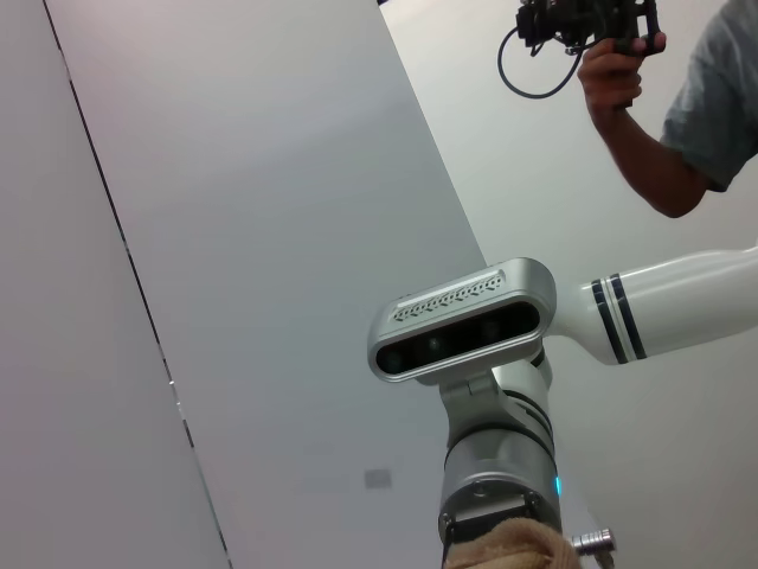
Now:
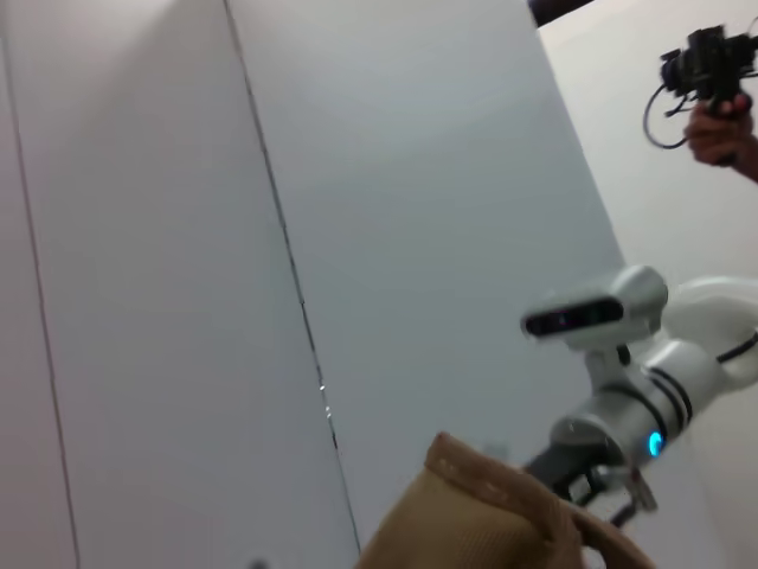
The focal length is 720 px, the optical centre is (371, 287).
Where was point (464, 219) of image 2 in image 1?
[331, 228]
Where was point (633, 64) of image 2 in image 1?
[463, 51]
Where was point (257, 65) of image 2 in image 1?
[84, 60]
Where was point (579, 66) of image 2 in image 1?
[413, 53]
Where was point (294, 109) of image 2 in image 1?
[131, 110]
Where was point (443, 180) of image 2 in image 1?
[305, 188]
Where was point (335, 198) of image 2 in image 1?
[187, 208]
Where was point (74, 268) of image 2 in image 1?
out of view
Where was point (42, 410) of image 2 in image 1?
out of view
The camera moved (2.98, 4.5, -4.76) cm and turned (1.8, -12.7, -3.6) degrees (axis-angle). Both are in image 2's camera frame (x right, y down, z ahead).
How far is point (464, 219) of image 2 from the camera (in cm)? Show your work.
Match in image 1: (331, 228)
Lens distortion: small
Corrected for the turn = (331, 228) rotated by (-1.8, 12.7, 3.6) degrees = (495, 253)
Shift in y = 253 − 219 = 34 px
Pixels from centre = 253 − 287 = -34 px
Depth = (focal length × move down − pixels from centre × move ahead) ÷ shift = (720 × 4.5 − (-34) × (-4.76)) ÷ 34 = (3240 − 161.84) ÷ 34 = 3078.16 ÷ 34 = 90.5 cm
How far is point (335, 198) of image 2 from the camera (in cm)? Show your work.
Match in image 1: (187, 208)
Lens distortion: small
Corrected for the turn = (187, 208) rotated by (-1.8, 12.7, 3.6) degrees = (355, 227)
Shift in y = 227 − 198 = 29 px
Pixels from centre = 227 − 287 = -60 px
Depth = (focal length × move down − pixels from centre × move ahead) ÷ shift = (720 × 4.5 − (-60) × (-4.76)) ÷ 29 = (3240 − 285.6) ÷ 29 = 2954.4 ÷ 29 = 101.9 cm
